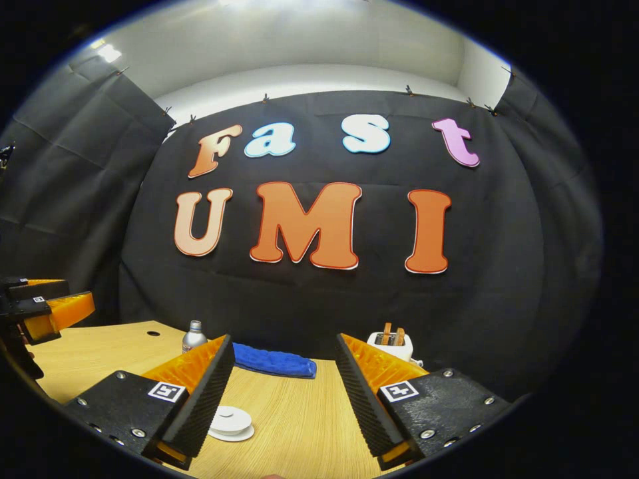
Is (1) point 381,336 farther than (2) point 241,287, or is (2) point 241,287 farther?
(2) point 241,287

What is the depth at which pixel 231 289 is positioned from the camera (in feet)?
2.220

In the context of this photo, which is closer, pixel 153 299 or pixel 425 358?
pixel 425 358

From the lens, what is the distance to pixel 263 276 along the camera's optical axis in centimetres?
66.8

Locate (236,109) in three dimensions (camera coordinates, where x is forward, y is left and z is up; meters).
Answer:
(0.903, 0.417, 0.831)

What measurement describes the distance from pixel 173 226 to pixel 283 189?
52.9 cm

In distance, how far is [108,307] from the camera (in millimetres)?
603

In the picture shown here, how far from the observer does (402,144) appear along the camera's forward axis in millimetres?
673

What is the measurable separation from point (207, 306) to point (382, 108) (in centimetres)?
117.9

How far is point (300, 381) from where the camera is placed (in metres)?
0.464

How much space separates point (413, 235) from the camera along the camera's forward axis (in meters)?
0.606

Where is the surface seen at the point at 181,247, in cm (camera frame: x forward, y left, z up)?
(73.8, 56.3, -3.6)

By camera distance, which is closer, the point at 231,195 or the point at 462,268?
the point at 462,268

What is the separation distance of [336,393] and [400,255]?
1.551 feet

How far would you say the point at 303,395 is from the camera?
0.386m

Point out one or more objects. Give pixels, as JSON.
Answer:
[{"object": "white teacup lid", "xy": [230, 422]}]

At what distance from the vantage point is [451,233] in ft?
1.936

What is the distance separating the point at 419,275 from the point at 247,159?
79.5 centimetres
